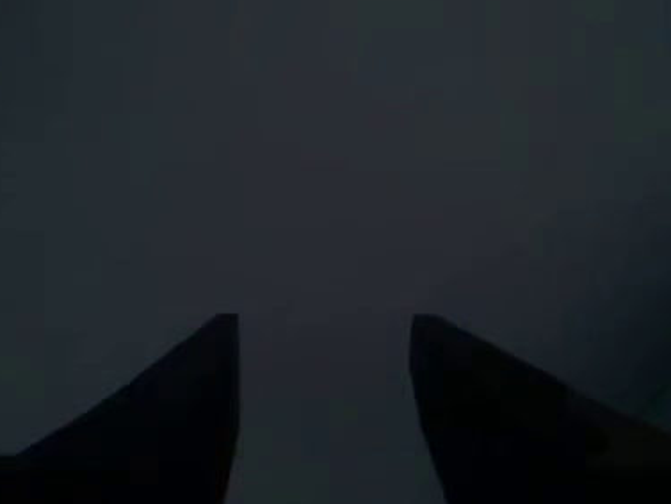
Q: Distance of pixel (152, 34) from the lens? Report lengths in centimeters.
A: Roughly 25.0 centimetres
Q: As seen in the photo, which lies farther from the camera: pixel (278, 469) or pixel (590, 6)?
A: Pixel (590, 6)
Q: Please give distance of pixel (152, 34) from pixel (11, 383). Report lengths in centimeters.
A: Roughly 16.1 centimetres
